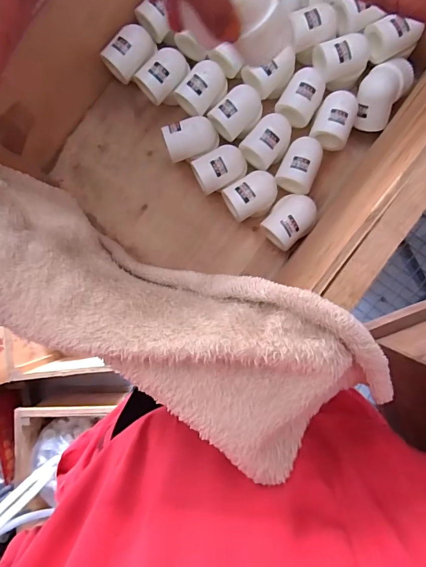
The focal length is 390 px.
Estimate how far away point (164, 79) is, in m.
0.374
